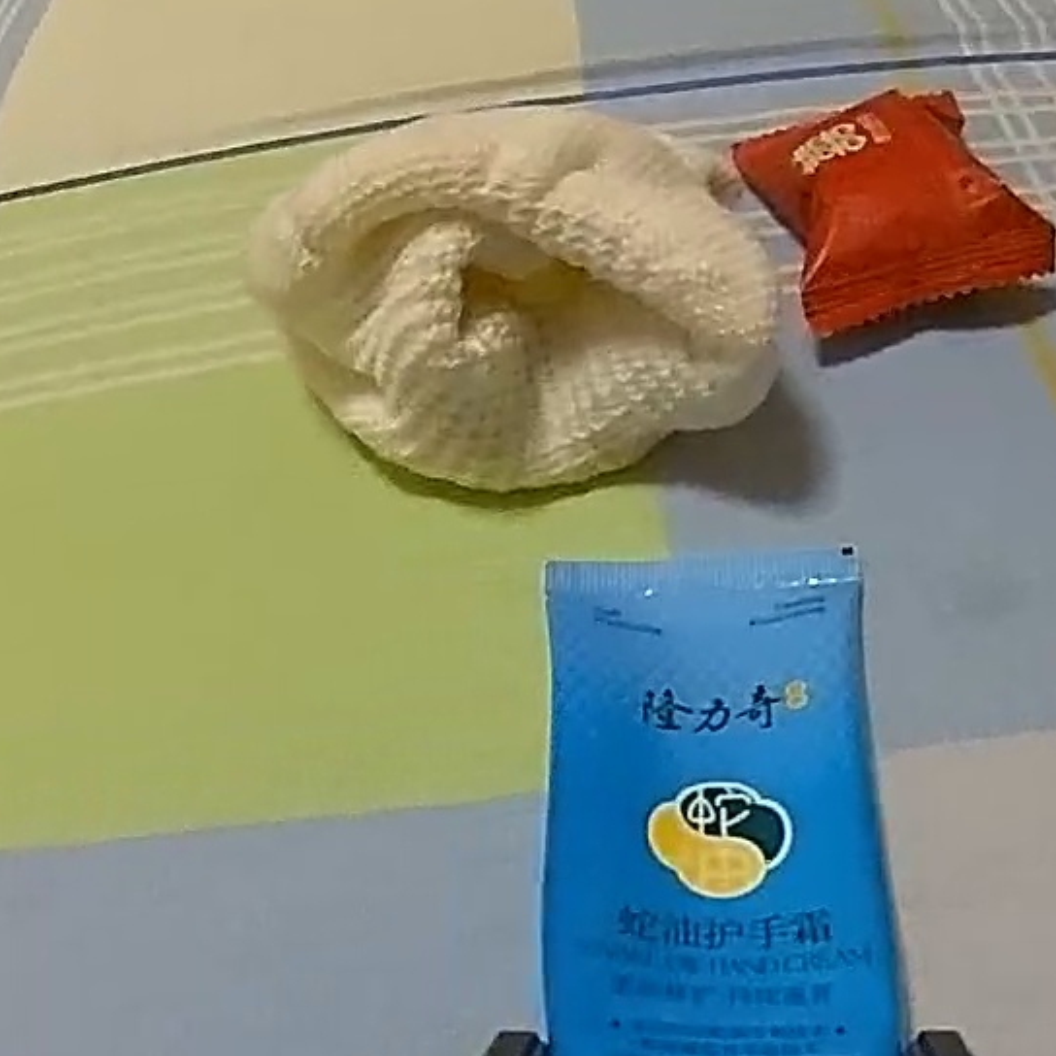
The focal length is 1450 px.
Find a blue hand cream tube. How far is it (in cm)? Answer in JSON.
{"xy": [723, 969], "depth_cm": 15.7}
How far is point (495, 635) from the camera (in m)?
0.210
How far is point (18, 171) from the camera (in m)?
0.285
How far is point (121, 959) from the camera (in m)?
0.181
